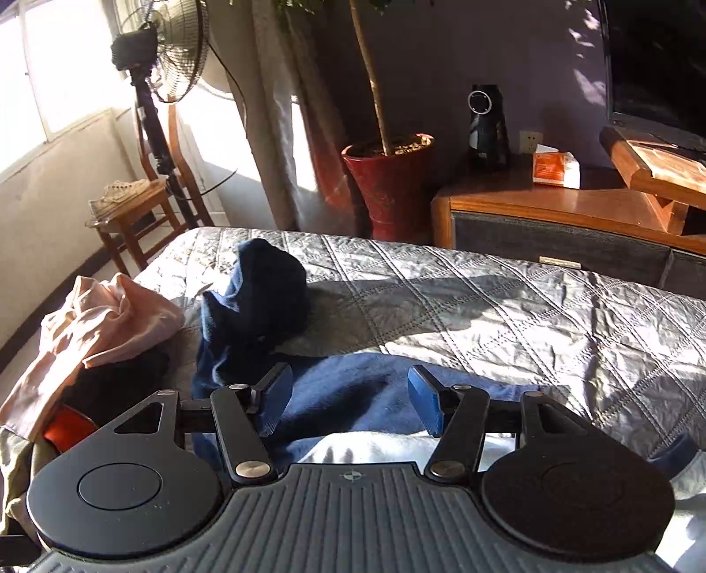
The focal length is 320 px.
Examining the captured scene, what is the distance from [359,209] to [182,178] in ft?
2.26

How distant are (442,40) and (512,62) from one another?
226mm

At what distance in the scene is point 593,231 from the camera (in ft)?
1.85

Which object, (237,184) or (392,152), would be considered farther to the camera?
(237,184)

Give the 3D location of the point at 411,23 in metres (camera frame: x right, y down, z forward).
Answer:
(0.183, -0.835, 0.745)

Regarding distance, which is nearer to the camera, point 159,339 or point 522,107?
point 159,339

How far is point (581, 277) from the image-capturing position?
26.1 cm

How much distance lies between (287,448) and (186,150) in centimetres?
122.8

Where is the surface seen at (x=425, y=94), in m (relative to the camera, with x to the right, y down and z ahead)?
(0.235, -0.638, 0.892)

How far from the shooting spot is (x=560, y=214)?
0.60m

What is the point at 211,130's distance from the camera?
925 mm

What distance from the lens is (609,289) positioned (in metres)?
0.24

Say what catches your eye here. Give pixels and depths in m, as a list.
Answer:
- wooden cabinet (550, 219): 0.617 m
- red plant pot (388, 185): 0.794 m
- navy garment (354, 387): 0.232 m
- fan (177, 49): 0.623 m
- pink garment (102, 326): 0.248 m

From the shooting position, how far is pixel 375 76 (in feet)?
2.24

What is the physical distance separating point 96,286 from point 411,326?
1.145ft

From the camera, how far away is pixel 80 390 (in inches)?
8.06

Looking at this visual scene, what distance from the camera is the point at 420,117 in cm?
94.4

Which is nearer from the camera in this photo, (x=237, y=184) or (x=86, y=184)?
(x=237, y=184)
